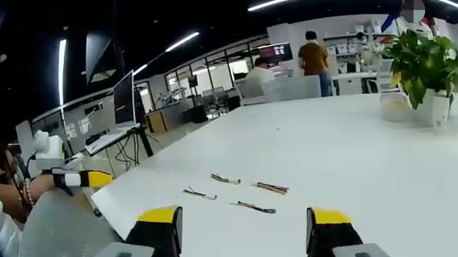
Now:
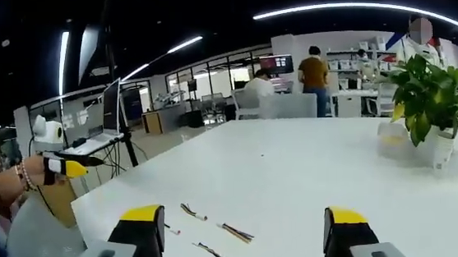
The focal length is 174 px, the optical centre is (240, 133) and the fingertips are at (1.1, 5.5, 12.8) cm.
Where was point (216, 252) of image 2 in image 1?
[256, 206]
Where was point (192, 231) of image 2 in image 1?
[228, 193]
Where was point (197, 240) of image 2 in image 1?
[235, 199]
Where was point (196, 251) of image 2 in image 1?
[235, 209]
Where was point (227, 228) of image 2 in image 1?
[262, 185]
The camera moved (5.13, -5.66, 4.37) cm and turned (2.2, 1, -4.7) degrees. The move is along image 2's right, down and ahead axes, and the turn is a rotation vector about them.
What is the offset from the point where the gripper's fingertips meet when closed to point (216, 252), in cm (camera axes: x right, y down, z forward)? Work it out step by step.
Match in image 1: (256, 206)
Lens distortion: too large to triangulate
Depth: about 23.8 cm
Right of the camera: about -4.0 cm
Down from the camera: about 19.9 cm
Offset = (right, down, depth) - fingertips = (-4.0, 19.9, 23.8) - (1.1, 5.5, 12.8) = (-5.1, 14.4, 11.0) cm
Between the fingers? no
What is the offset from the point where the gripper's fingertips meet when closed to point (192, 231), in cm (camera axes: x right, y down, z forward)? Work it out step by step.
Match in image 1: (228, 193)
Lens distortion: too large to triangulate
Depth: about 29.2 cm
Right of the camera: about -9.4 cm
Down from the camera: about 19.2 cm
Offset = (right, down, depth) - fingertips = (-9.4, 19.2, 29.2) - (1.1, 5.5, 12.8) = (-10.5, 13.7, 16.4) cm
Between the fingers? no
